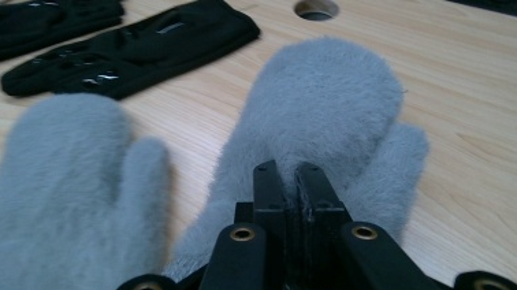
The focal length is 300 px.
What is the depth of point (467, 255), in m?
0.17
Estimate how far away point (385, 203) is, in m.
0.12
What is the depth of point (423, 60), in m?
0.27
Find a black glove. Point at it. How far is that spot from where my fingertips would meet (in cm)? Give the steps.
Where the fingertips would meet: at (284, 186), depth ≈ 11.2 cm
Black glove: at (111, 64), depth ≈ 25.5 cm
Forward = object depth - fingertip depth = 25.5 - 11.2 = 14.3 cm
Right of the fingertips ≈ -13.7 cm
Down from the fingertips ≈ -9.4 cm
Distance = sqrt(forward^2 + right^2 + down^2) = sqrt(14.3^2 + (-13.7)^2 + (-9.4)^2) = 21.9 cm
